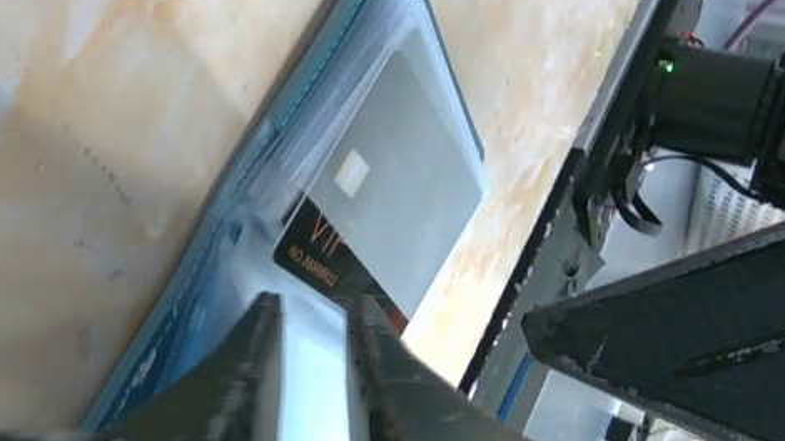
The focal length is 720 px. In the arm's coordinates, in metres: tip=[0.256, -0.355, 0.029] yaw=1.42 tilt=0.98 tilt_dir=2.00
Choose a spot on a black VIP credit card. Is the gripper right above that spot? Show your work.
Black VIP credit card: at (313, 256)
Spot straight below the gripper: (275, 297)
Error right in the image ≈ 0.012 m
Error up in the image ≈ 0.005 m
Image right, in the arm's axes = (cos(yaw), sin(yaw)) = (cos(1.42), sin(1.42)) = (0.150, 0.989)
Image up, in the arm's axes = (-sin(yaw), cos(yaw)) = (-0.989, 0.150)
Move = error right × image right + error up × image up = 0.012 × (0.150, 0.989) + 0.005 × (-0.989, 0.150) = (-0.003, 0.013) m
Goal = tip + move = (0.256, -0.355) + (-0.003, 0.013) = (0.253, -0.342) m
Length of the move = √((-0.003)² + 0.013²) = 0.013 m
Lined up (within 0.02 m)? 0.013 < 0.02, so yes
